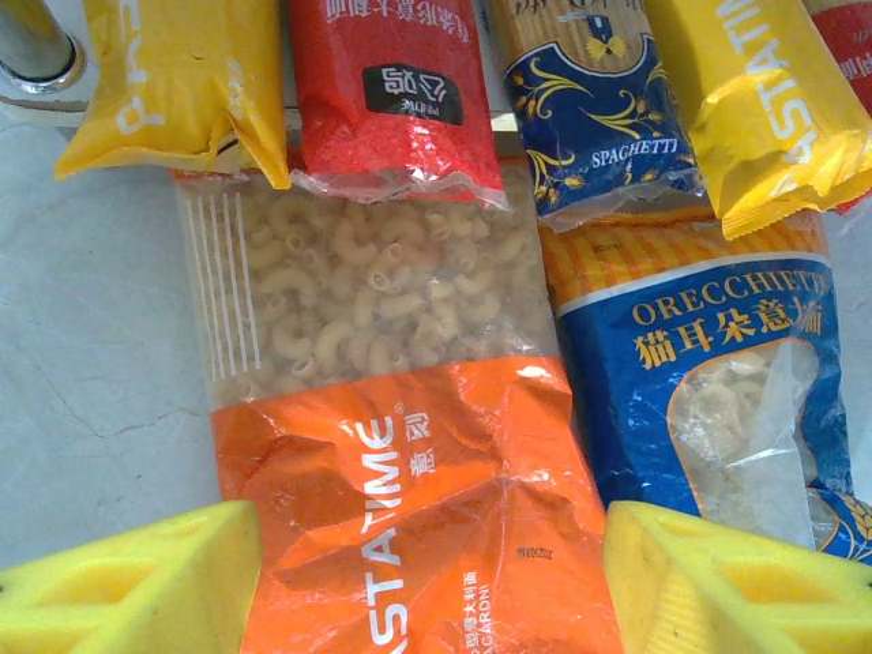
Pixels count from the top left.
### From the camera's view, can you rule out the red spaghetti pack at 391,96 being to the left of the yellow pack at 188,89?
yes

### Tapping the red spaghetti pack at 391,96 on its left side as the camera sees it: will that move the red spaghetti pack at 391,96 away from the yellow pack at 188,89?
yes

